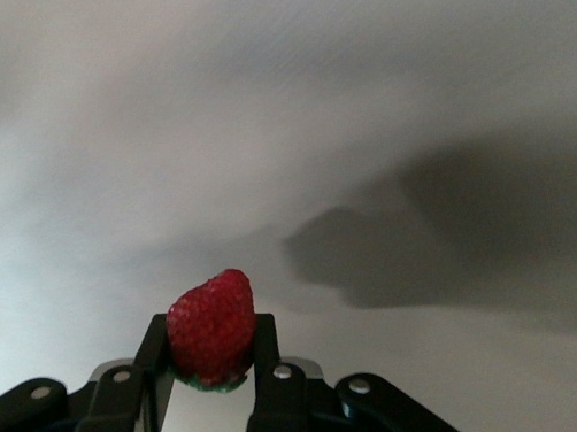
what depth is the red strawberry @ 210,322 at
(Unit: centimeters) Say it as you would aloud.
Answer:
thirteen centimetres
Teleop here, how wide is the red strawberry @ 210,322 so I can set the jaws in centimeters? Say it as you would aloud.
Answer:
three centimetres
